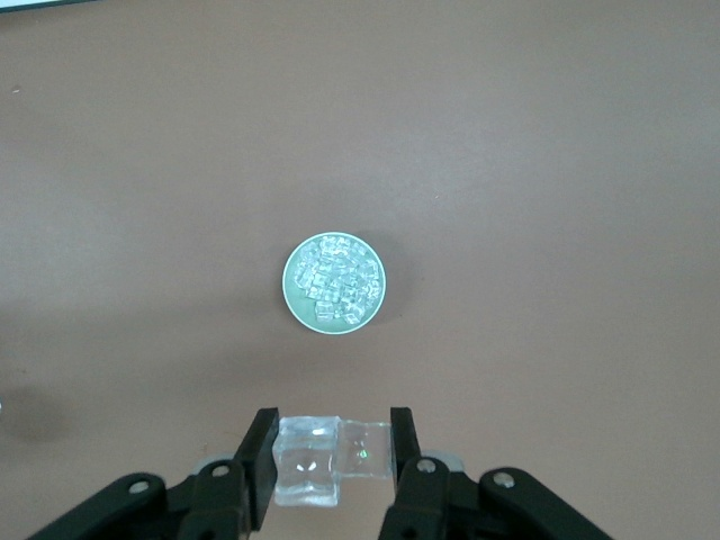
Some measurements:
1. So how far away from us is pixel column 151, row 495 in this picture? Roughly is fine.
10 centimeters
2. So how far away from us is pixel column 268, row 138 in this picture? Roughly is fine.
60 centimeters
3. So how far away from us is pixel column 464, row 158 in this picture? Roughly is fine.
60 centimeters
4. So how far away from us is pixel column 324, row 289 in this picture? Roughly is fine.
58 centimeters
5. So how far away from us is pixel column 376, row 275 in this picture? Roughly is fine.
57 centimeters
